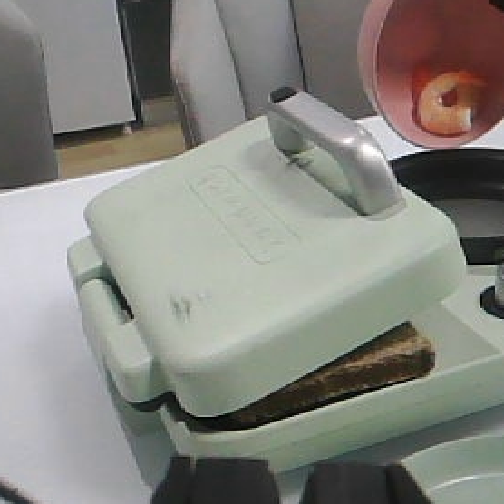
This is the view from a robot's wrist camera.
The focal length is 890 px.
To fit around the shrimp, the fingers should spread 4.3 cm.
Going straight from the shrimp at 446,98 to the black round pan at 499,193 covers 9.6 cm.
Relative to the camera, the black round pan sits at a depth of 67.4 cm.
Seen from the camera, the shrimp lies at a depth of 61.5 cm.
